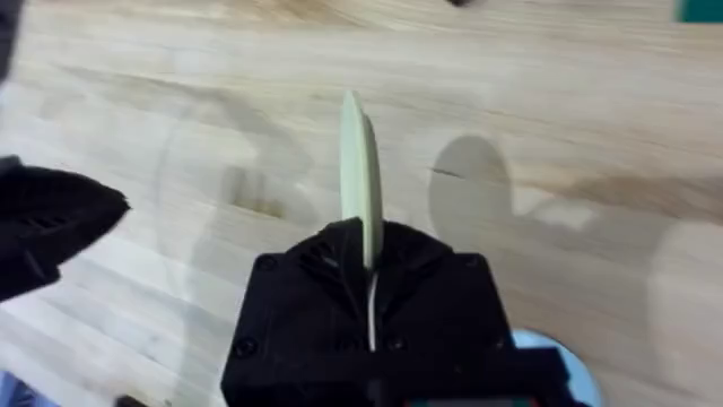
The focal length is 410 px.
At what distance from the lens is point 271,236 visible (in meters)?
0.480

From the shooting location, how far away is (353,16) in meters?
0.456

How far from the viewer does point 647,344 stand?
332 mm

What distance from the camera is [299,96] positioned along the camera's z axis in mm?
477

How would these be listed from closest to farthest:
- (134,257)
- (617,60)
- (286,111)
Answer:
(617,60), (286,111), (134,257)

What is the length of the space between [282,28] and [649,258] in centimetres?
44.3

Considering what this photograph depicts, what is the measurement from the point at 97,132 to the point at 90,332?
292 millimetres

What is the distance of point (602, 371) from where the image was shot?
0.344m

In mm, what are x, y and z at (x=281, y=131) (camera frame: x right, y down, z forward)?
(-99, -77, 484)

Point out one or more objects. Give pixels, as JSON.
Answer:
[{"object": "yellow plate", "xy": [356, 170]}]

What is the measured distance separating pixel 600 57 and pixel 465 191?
162 millimetres

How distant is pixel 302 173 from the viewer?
46.9cm

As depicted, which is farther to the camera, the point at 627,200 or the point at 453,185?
the point at 453,185

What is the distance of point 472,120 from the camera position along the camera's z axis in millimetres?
397

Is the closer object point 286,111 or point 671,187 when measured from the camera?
point 671,187

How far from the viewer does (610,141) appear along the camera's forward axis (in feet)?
1.149

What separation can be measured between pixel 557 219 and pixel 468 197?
0.080 metres

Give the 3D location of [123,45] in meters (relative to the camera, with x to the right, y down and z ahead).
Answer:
(-0.356, -0.223, 0.606)
